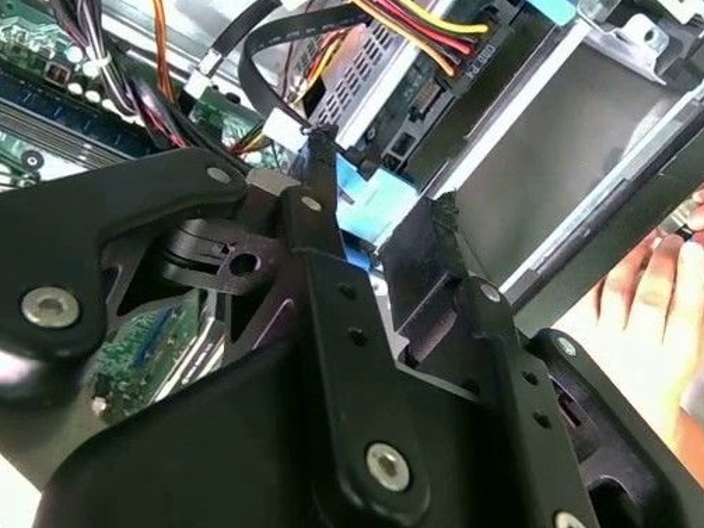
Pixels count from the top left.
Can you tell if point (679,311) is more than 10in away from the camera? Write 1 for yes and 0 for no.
1
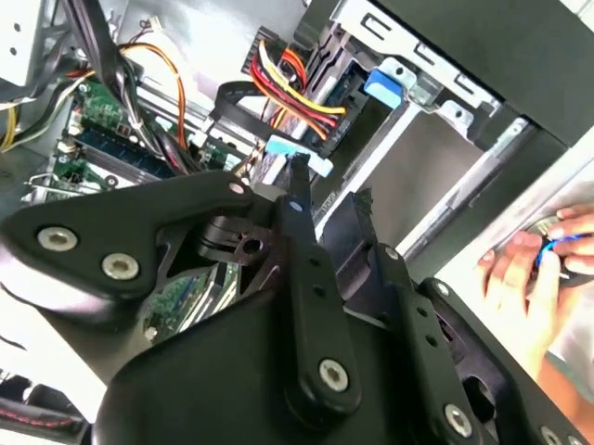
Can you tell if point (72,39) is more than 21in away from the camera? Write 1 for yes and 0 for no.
0
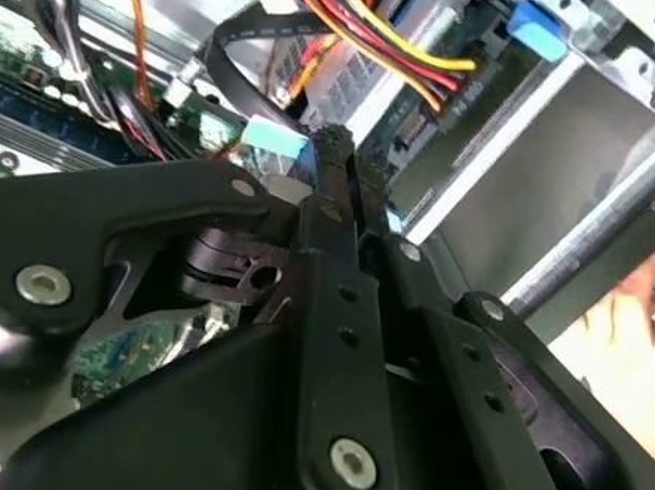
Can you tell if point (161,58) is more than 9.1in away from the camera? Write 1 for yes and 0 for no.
1
